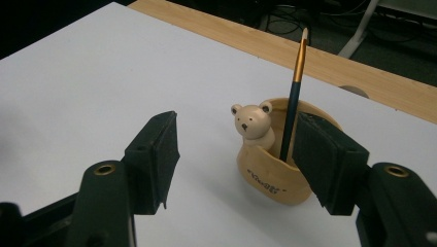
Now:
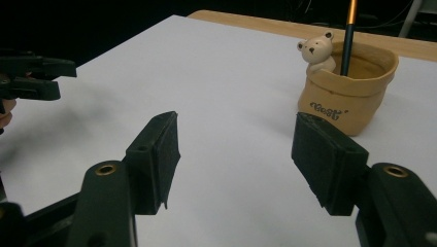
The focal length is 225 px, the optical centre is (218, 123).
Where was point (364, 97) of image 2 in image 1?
[303, 182]
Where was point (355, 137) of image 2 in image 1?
[294, 206]
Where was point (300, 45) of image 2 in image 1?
[234, 110]
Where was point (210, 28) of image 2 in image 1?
[154, 27]
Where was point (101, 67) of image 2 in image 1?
[11, 73]
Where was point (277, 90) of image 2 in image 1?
[219, 129]
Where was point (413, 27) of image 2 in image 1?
[372, 18]
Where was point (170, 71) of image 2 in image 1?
[99, 89]
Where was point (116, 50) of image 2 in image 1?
[35, 49]
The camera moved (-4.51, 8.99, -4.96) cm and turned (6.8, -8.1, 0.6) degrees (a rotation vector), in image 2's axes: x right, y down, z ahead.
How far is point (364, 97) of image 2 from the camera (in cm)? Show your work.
Match in image 1: (303, 182)
Lens distortion: small
Corrected for the turn = (303, 182) rotated by (-6.8, 8.1, -0.6) degrees = (347, 216)
Parallax in y = 216 - 97 = 119 px
Pixels from centre = 216 - 123 = 93 px
Depth = (focal length × move down - pixels from centre × move ahead) / parallax = (225 × 8.99 - 93 × (-4.96)) / 119 = (2022.75 - (-461.28)) / 119 = 2484.03 / 119 = 20.9 cm
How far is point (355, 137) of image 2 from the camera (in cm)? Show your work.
Match in image 1: (294, 206)
Lens distortion: small
Corrected for the turn = (294, 206) rotated by (-6.8, 8.1, -0.6) degrees = (338, 243)
Parallax in y = 243 - 137 = 106 px
Pixels from centre = 243 - 123 = 120 px
Depth = (focal length × move down - pixels from centre × move ahead) / parallax = (225 × 8.99 - 120 × (-4.96)) / 106 = (2022.75 - (-595.2)) / 106 = 2617.95 / 106 = 24.7 cm
